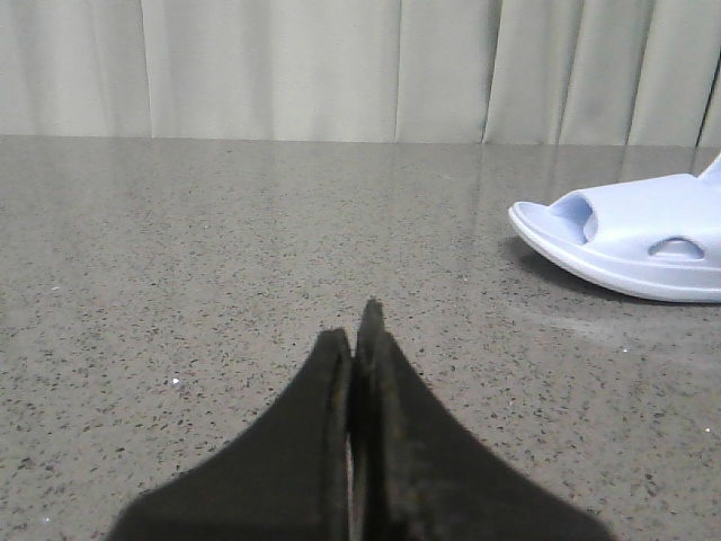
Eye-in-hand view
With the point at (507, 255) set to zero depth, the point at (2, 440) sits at -7.1 inches.
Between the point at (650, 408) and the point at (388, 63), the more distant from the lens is the point at (388, 63).
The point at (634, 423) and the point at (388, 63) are 21.9 inches apart.
